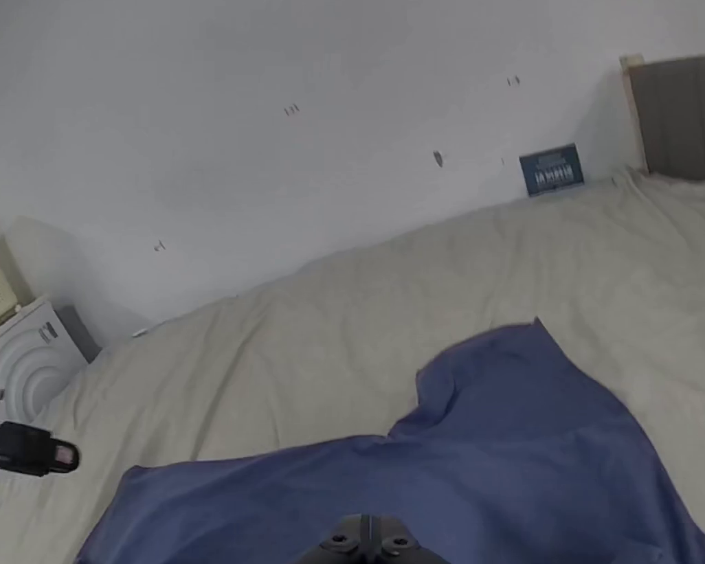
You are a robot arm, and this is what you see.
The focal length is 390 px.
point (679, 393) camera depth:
26.2 centimeters
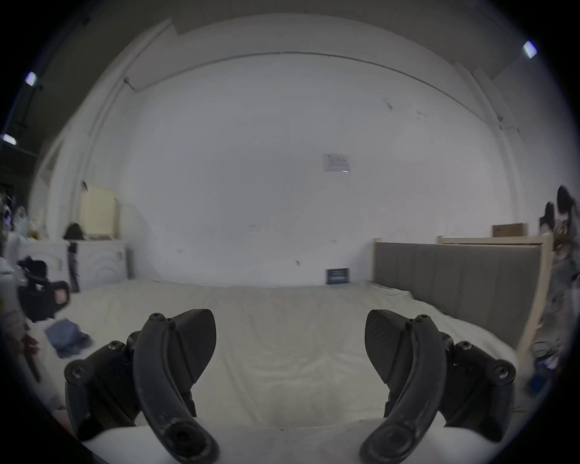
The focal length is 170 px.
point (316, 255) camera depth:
127.3 centimeters
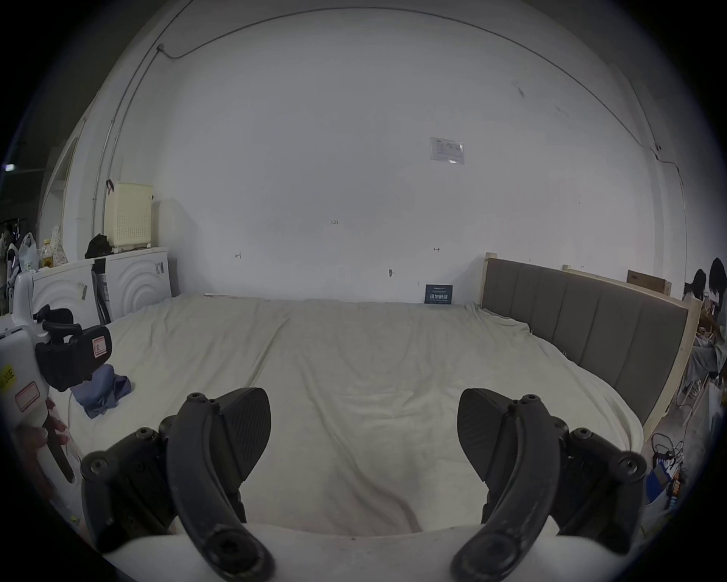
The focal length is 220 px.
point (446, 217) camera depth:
118.7 centimeters
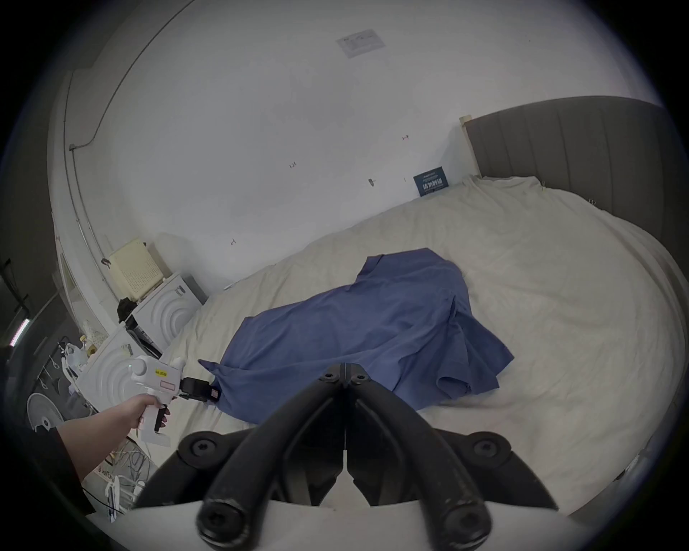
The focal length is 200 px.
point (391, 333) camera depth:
32.4 centimeters
